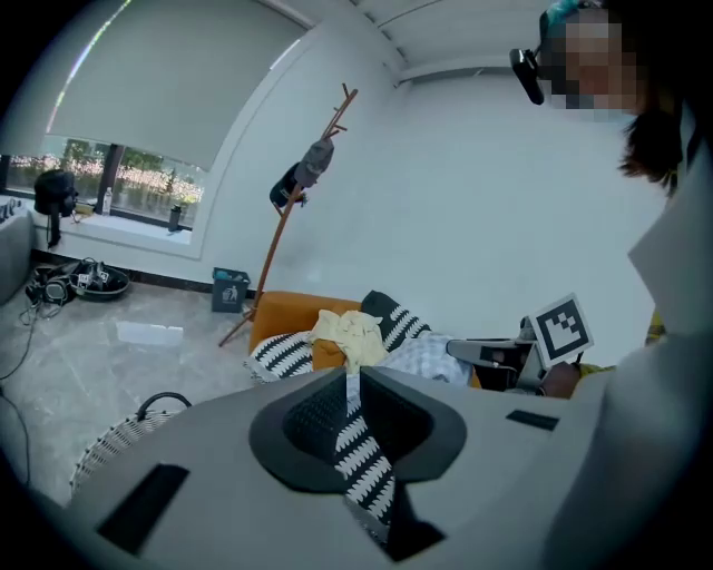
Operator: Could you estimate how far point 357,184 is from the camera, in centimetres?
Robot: Estimated at 134.1 centimetres.
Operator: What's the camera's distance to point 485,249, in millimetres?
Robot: Estimated at 679 millimetres.
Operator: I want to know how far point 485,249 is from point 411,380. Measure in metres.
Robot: 0.882 metres
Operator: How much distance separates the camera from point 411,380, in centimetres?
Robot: Depth: 8.1 centimetres.
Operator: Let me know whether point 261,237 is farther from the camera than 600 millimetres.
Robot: yep
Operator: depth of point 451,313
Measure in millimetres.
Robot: Point 451,313 sits about 750 millimetres away.
